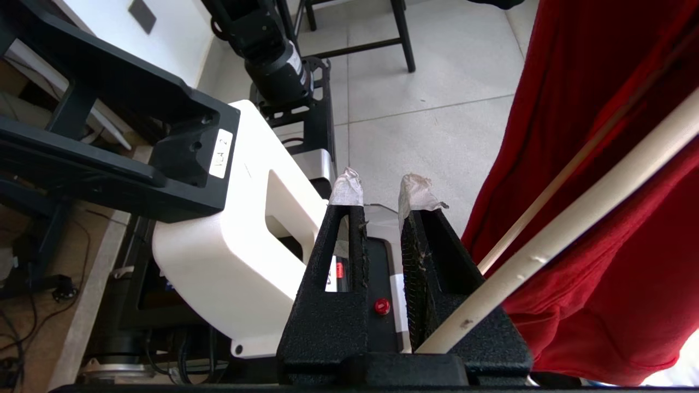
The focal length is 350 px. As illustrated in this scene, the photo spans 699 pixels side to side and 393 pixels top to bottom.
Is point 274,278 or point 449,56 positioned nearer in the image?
point 274,278

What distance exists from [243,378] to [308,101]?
0.44 meters

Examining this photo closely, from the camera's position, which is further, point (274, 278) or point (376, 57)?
point (376, 57)

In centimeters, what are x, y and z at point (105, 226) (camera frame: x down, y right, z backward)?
(9.8, -86.1, -121.2)

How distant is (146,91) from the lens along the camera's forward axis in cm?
24.8

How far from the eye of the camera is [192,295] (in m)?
0.30

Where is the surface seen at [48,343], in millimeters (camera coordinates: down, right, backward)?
(427, -895, -1020)

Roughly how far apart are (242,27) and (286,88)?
0.15 meters

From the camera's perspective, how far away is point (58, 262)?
1.17 metres

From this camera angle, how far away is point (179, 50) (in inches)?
54.52

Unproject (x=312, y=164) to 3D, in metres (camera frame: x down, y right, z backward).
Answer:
(-0.050, -0.062, -0.534)

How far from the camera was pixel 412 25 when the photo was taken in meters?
1.43

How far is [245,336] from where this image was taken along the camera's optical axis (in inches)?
16.36

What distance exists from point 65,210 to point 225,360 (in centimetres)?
114.9

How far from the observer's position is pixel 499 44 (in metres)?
1.26

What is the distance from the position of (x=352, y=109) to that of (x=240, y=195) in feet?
3.52

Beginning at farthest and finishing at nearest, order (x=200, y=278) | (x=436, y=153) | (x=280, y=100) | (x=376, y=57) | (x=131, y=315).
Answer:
(x=376, y=57)
(x=436, y=153)
(x=280, y=100)
(x=131, y=315)
(x=200, y=278)

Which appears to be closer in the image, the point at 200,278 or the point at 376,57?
the point at 200,278

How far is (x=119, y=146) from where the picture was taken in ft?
4.45

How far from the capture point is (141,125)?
4.198 feet

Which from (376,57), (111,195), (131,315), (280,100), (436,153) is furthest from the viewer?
(376,57)

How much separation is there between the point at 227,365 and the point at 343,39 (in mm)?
1391

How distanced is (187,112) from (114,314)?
50.9cm
